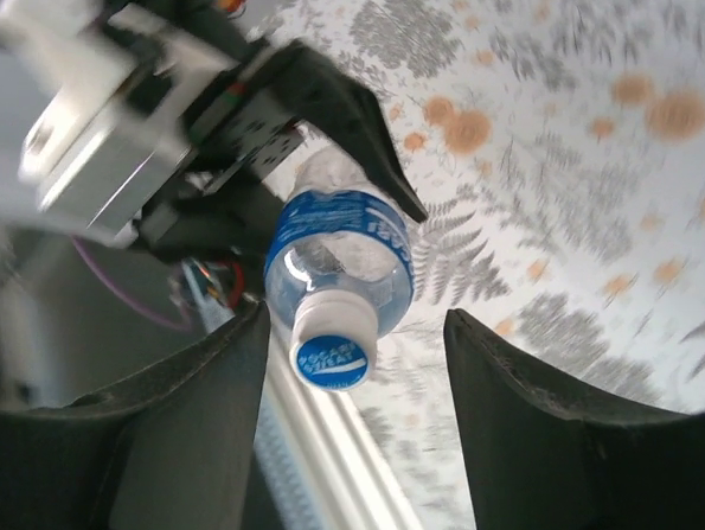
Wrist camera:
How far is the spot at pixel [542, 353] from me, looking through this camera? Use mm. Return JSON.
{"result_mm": 383}

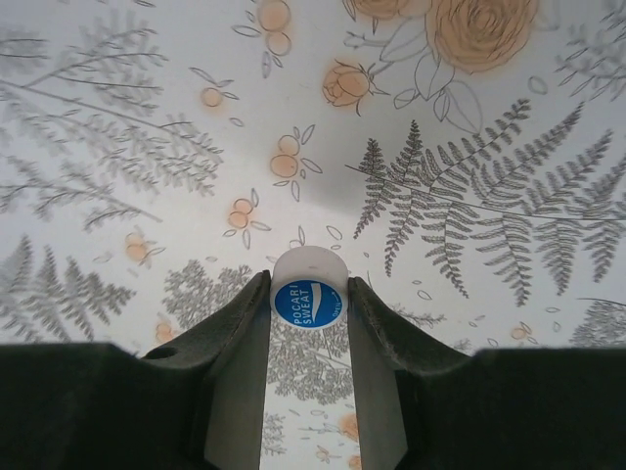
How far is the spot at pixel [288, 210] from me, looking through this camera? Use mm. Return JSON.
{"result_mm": 188}

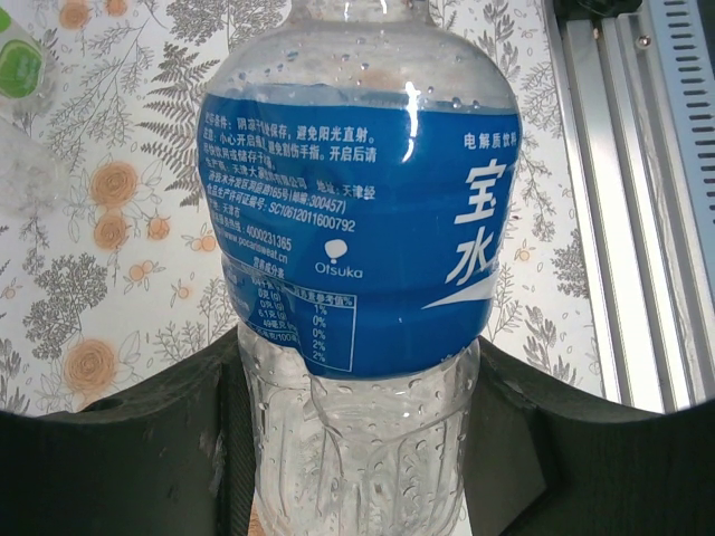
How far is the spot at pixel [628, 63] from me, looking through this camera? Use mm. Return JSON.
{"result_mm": 365}

